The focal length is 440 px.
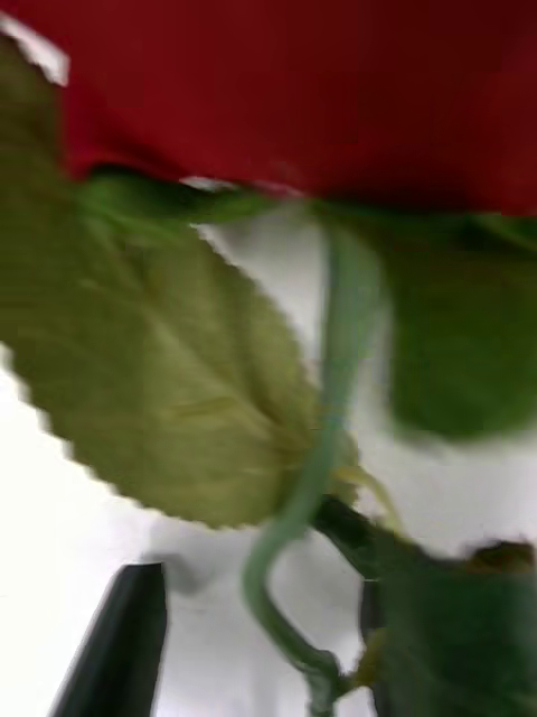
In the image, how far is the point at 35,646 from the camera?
119mm

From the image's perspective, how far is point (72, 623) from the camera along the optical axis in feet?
0.376

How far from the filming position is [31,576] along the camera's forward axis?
0.364ft

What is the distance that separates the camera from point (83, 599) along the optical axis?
0.366 ft

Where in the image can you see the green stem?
(293, 528)

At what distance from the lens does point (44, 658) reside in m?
0.120

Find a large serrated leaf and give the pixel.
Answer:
(167, 370)

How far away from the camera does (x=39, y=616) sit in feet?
0.378

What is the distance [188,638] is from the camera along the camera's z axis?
0.370 ft

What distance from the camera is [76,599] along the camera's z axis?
11.2 centimetres

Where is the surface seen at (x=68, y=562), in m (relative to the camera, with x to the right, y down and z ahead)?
(-0.049, 0.051, 0.108)

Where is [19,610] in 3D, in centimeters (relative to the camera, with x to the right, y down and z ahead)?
(-6.5, 6.7, 11.5)
